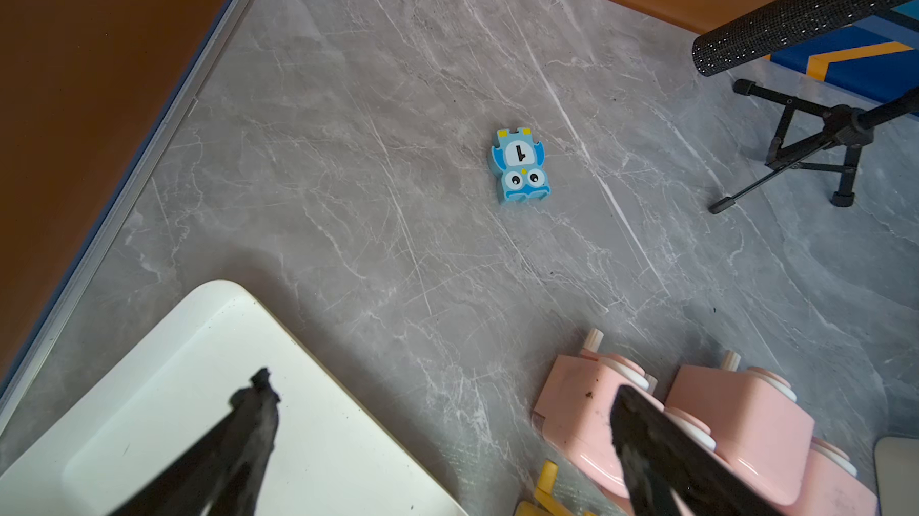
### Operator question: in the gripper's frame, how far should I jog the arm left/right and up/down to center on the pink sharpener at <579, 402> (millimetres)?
Shift 90 millimetres right and 130 millimetres down.

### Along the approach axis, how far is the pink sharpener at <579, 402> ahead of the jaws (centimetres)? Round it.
9 centimetres.

